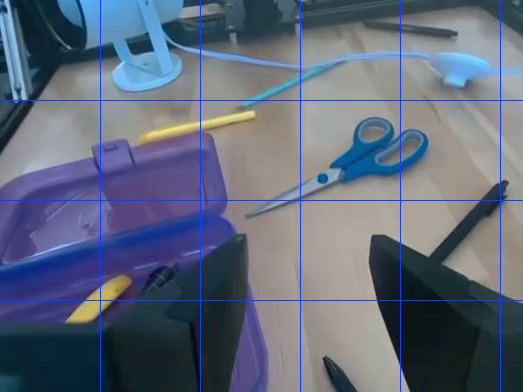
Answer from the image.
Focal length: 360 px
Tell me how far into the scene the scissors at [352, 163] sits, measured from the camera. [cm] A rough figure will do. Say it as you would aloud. thirty-four centimetres
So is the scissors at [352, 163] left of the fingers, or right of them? right
